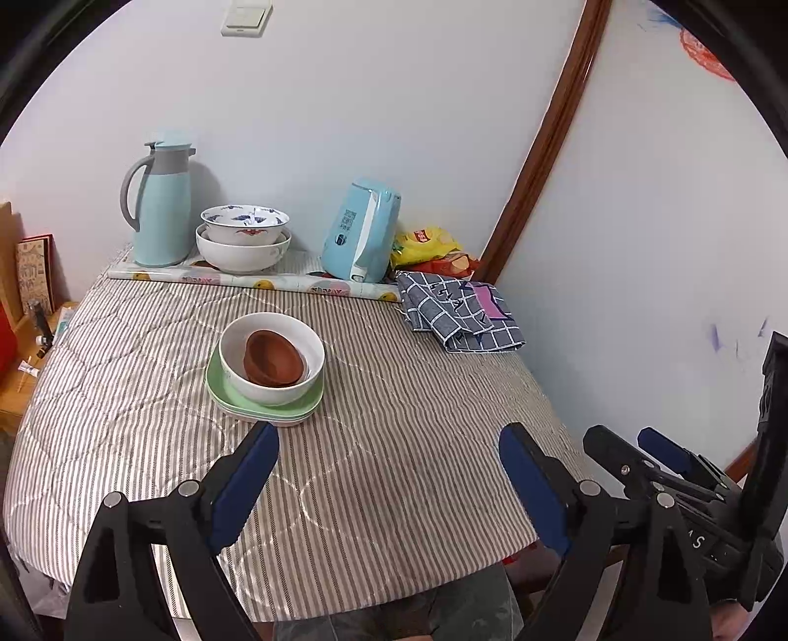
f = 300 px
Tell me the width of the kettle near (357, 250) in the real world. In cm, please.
12.6 cm

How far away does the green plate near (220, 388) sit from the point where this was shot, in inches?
11.6 in

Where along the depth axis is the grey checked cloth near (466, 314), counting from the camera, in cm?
61.8 cm

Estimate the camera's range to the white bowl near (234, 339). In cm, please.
31.3 cm

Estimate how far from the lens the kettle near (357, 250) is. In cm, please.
56.5 cm

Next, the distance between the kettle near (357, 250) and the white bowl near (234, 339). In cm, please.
32.8 cm

